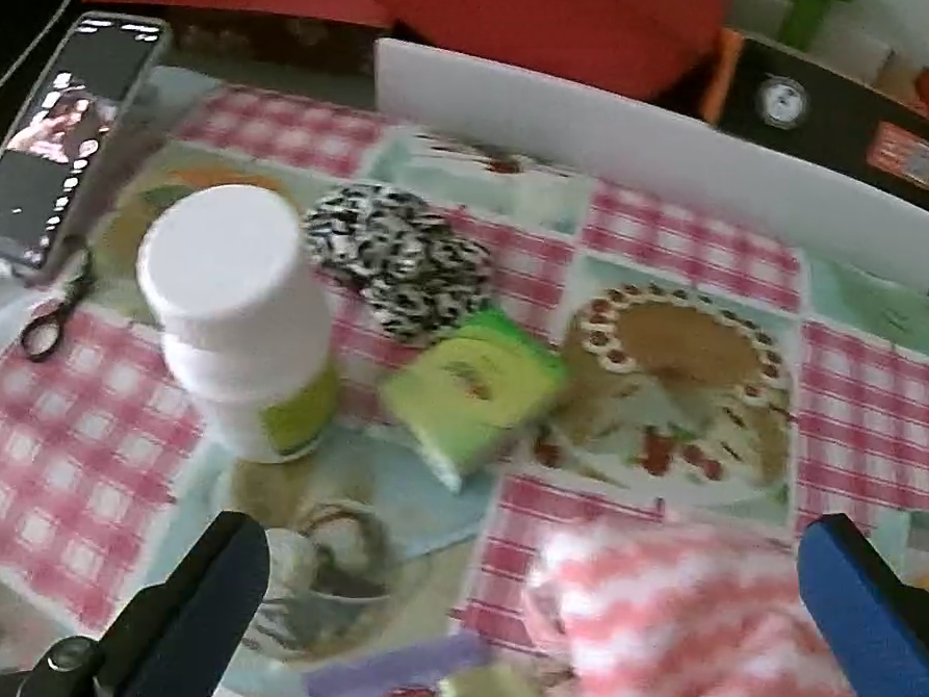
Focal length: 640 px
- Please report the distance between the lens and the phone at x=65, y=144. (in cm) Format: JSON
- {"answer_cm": 26.7}
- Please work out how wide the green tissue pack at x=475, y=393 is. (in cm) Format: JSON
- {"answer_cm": 6.3}
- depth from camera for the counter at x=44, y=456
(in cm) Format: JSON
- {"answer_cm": 20.6}
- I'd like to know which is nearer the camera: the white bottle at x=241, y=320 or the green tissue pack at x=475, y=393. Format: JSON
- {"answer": "white bottle"}
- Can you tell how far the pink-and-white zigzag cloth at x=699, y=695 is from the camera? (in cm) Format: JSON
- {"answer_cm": 15.5}
